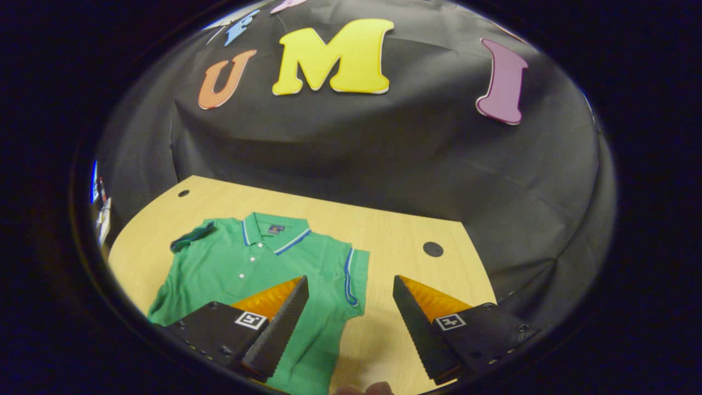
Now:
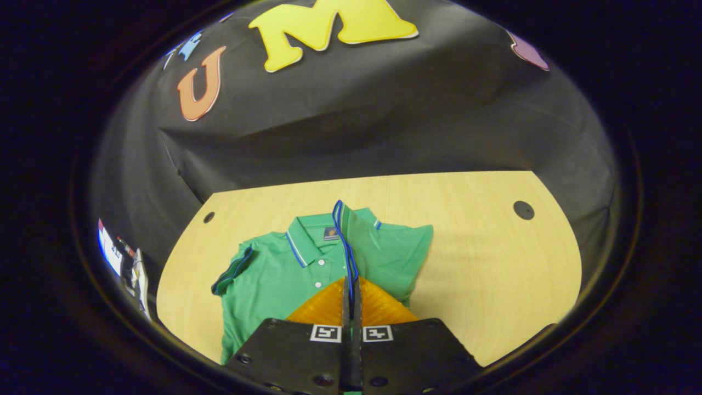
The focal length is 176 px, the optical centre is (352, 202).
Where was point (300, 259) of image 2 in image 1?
[246, 240]
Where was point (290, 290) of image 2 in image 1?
[231, 258]
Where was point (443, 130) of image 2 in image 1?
[383, 175]
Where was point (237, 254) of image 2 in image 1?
[201, 225]
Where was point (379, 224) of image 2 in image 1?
[309, 231]
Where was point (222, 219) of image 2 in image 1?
[194, 198]
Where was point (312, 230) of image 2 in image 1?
[261, 223]
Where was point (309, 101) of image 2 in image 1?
[293, 129]
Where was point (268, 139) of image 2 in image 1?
[253, 147]
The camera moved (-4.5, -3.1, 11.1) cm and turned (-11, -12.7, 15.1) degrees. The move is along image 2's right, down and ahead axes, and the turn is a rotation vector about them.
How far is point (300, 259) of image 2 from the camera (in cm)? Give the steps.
Match in image 1: (246, 240)
Lens distortion: too large to triangulate
Estimated depth ≈ 26.3 cm
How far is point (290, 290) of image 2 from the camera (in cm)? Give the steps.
Match in image 1: (231, 258)
Lens distortion: too large to triangulate
Estimated depth ≈ 21.7 cm
